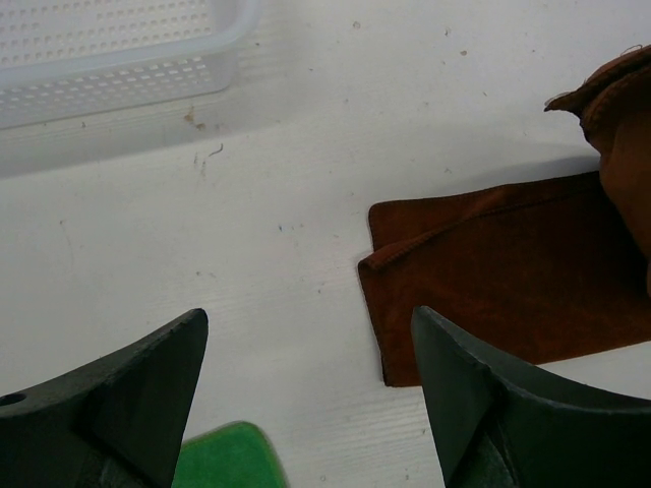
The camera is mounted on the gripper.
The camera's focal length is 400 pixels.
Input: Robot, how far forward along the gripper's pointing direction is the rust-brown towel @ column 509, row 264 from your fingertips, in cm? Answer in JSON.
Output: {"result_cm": 13.2}
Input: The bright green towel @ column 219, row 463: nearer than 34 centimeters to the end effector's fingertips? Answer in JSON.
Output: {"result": true}
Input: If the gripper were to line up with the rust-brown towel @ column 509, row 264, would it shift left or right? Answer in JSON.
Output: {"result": "right"}
